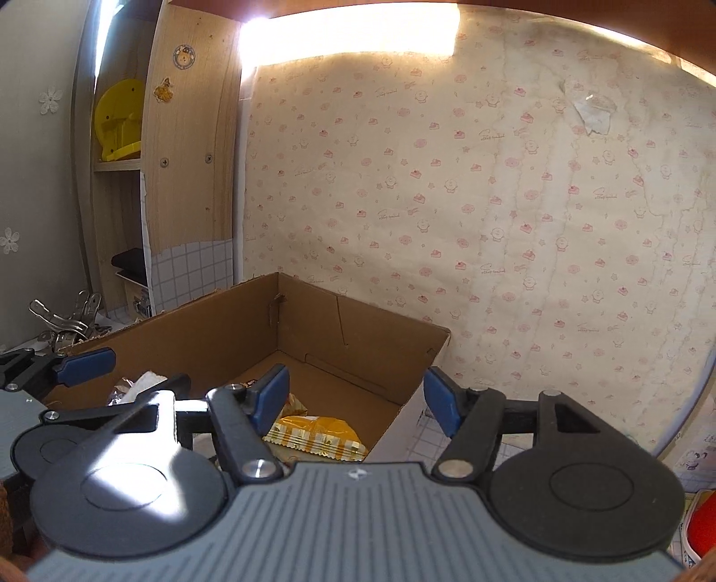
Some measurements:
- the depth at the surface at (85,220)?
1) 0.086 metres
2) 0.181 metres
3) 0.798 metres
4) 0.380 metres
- 4)
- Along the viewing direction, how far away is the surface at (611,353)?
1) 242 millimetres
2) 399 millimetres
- 1)
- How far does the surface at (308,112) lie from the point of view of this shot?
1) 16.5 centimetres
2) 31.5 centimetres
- 2)
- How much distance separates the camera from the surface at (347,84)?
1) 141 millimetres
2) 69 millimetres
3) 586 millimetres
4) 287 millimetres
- 4)
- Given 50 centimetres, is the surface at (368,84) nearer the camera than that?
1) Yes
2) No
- 1)
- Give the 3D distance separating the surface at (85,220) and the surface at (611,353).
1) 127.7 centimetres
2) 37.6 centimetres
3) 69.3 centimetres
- 3)
